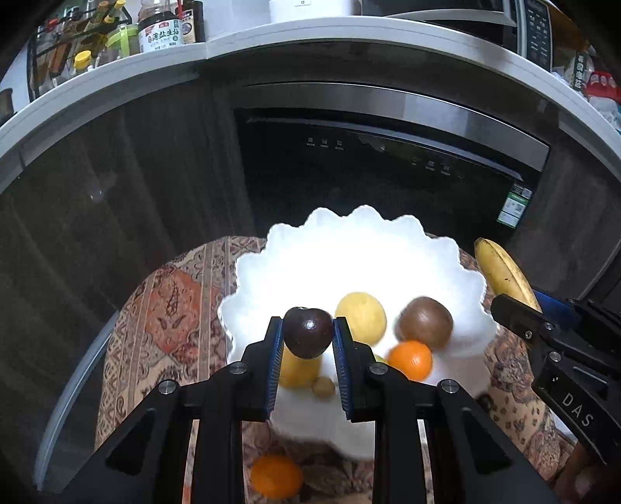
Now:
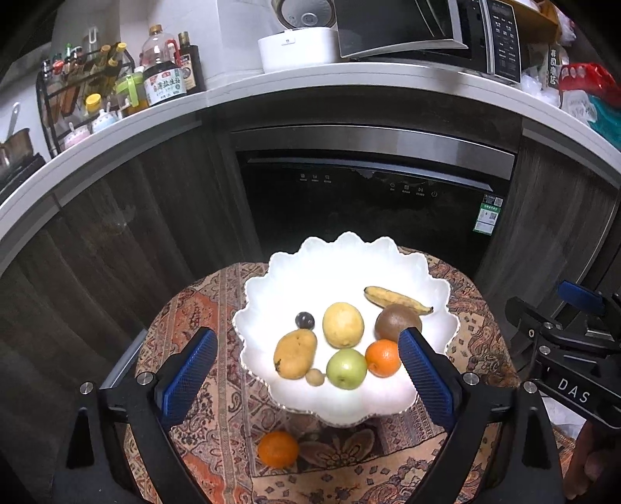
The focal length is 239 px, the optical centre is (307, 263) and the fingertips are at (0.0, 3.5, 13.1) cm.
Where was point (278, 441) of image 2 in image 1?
[276, 469]
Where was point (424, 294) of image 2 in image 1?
[455, 288]
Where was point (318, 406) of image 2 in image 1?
[331, 428]
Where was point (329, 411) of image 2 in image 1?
[342, 435]
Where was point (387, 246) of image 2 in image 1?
[411, 227]
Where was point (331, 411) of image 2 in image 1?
[344, 435]
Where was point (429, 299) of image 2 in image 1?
[460, 294]
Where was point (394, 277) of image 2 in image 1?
[418, 264]
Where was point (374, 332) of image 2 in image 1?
[398, 332]
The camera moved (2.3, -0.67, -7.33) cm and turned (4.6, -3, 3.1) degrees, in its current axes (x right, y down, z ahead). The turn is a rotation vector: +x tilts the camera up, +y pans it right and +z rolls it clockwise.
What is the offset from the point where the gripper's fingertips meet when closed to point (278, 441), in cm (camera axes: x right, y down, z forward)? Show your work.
In image 1: (276, 469)
Lens distortion: too large to triangulate
Depth by eye ~ 20.0 cm
Right of the camera ~ -3.1 cm
Down from the camera ~ 18.9 cm
From the fingertips = (right, down, depth) - fingertips = (-3.1, 18.9, 20.0) - (0.0, 3.5, 13.1) = (-3.1, 15.4, 6.9) cm
Would the fingertips close on that exact spot? no
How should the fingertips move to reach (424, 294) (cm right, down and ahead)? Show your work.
In image 1: (455, 288)
Lens distortion: too large to triangulate
Depth by eye ~ 31.0 cm
Right of the camera ~ 16.8 cm
Down from the camera ~ 4.4 cm
From the fingertips = (right, down, depth) - fingertips = (16.8, 4.4, 31.0) - (0.0, 3.5, 13.1) = (16.8, 0.9, 17.9) cm
Would the fingertips close on that exact spot? no
